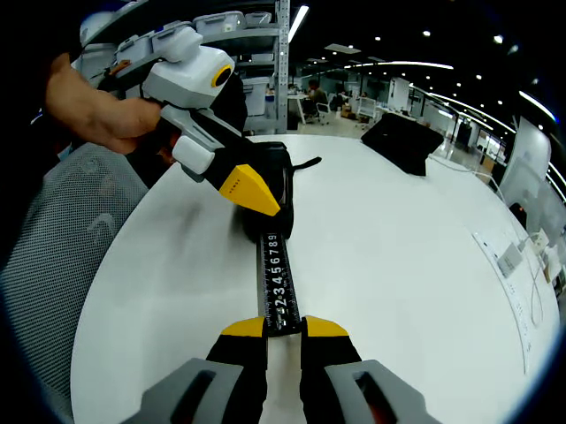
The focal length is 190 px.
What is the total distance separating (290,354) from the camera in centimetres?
11.3

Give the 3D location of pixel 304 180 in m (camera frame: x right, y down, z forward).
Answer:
(0.031, -0.073, 0.298)

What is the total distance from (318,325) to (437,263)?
0.19 meters

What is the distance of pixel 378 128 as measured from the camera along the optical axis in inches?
18.08

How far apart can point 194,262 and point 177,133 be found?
0.12 metres

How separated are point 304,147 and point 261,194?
12.95 inches

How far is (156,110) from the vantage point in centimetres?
10.6

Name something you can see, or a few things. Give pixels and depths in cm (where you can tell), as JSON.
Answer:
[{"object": "mesh chair", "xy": [63, 238]}, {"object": "black tape measure case", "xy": [270, 172], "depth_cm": 16.7}]

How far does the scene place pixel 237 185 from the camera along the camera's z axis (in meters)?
0.14

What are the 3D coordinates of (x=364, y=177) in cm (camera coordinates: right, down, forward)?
(14.9, -9.1, 32.2)

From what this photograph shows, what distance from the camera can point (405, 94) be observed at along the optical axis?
11.153 feet

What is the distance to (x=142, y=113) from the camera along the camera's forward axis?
3.99 inches

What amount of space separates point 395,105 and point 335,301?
5.84m

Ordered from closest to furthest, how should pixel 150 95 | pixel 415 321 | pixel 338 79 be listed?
1. pixel 150 95
2. pixel 415 321
3. pixel 338 79

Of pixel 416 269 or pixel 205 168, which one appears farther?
pixel 416 269

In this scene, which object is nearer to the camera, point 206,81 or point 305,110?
point 206,81

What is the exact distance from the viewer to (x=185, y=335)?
11.6 centimetres

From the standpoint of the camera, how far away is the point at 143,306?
0.13 metres
